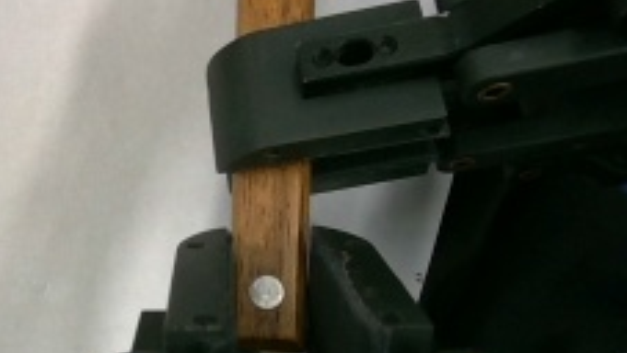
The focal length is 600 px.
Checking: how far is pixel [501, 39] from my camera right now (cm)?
The camera is 9.0 centimeters from pixel [501, 39].

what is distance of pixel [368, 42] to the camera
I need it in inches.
It's 3.5 inches away.

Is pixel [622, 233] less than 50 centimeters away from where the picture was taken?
yes

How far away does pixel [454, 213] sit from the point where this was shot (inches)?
I'd say 7.9 inches.

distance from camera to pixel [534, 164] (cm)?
Its depth is about 11.8 centimeters.

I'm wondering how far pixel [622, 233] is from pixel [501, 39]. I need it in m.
My estimate is 0.178 meters.

